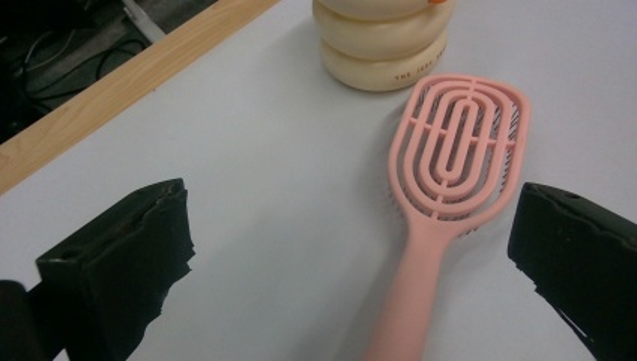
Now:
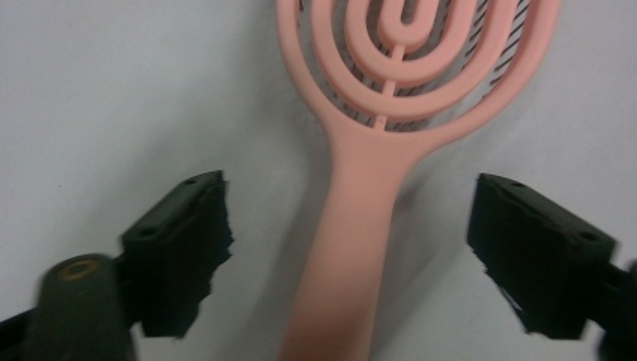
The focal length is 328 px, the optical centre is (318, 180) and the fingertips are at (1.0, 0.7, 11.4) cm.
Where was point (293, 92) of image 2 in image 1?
[388, 200]
